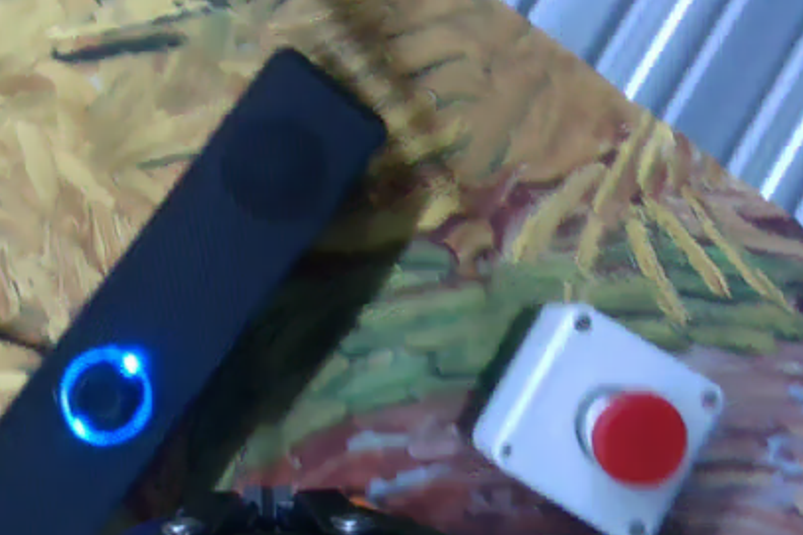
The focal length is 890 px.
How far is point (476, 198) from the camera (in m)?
0.411
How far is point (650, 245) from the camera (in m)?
0.414
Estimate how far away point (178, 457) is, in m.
0.401
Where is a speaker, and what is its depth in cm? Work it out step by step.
Pixel: (26, 508)
Opposite edges: (69, 328), (182, 413)
Size in pixels = √((182 - 69)² + (413 - 328)²) = 141 px
Real size ≈ 5.6 cm
Depth = focal length · real size / size in pixels = 890 · 5.6 / 141 = 35.3 cm
